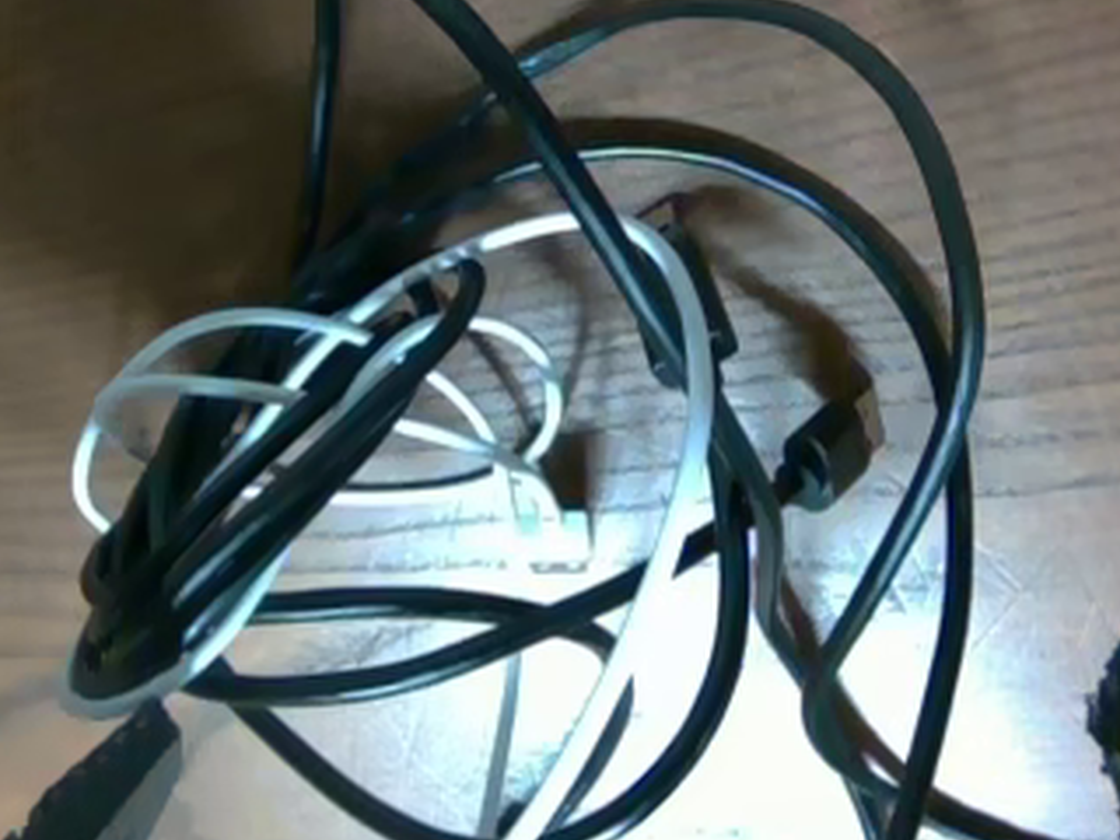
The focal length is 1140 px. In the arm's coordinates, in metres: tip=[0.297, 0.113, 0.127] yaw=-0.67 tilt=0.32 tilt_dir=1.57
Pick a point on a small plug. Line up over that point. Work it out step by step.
Small plug: at (838, 439)
Where the gripper would land: (649, 386)
Gap right in the picture ≈ 0.037 m
Gap up in the picture ≈ -0.008 m
Picture right, in the arm's axes = (cos(yaw), sin(yaw)) = (cos(-0.67), sin(-0.67)) = (0.784, -0.621)
Picture up, in the arm's axes = (-sin(yaw), cos(yaw)) = (0.621, 0.784)
Move = gap right · picture right + gap up · picture up = 0.037 · (0.784, -0.621) + (-0.008) · (0.621, 0.784) = (0.024, -0.029) m
Goal = tip + move = (0.297, 0.113) + (0.024, -0.029) = (0.321, 0.084) m
Length of the move = √(0.024² + (-0.029)²) = 0.038 m
Lined up before the move (within 0.02 m)? 0.038 ≥ 0.02, so no
